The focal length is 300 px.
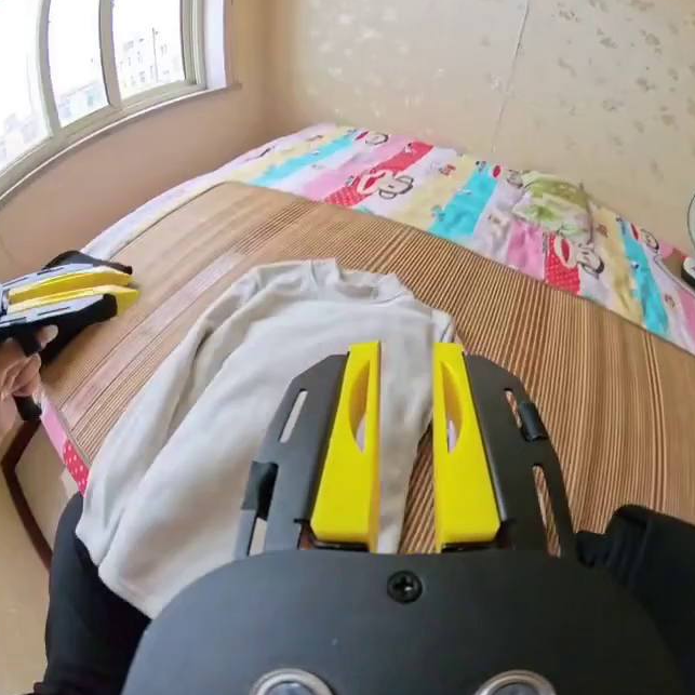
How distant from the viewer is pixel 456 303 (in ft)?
1.805

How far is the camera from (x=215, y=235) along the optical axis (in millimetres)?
715

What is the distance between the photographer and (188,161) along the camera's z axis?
1217 mm

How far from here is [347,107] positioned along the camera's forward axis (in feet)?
4.083

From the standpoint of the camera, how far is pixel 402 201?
0.804m

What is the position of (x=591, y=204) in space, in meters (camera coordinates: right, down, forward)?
(0.962, -0.595, 0.888)

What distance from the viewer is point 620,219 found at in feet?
2.759

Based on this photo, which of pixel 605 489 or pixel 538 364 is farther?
pixel 538 364

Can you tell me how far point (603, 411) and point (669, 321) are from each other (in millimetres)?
485

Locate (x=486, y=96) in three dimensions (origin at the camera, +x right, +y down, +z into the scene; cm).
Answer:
(51.0, -101.3, 88.4)

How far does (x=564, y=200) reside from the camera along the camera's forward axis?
0.780 metres

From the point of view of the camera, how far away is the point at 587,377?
1.404ft

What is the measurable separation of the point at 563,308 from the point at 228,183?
105.4cm

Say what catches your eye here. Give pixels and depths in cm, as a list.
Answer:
- bed sheet (490,203): 83.3 cm

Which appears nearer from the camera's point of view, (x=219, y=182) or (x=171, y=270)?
(x=171, y=270)

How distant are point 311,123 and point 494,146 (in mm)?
964

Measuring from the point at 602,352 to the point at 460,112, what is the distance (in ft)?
3.722

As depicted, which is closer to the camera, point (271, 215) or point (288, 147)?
point (271, 215)
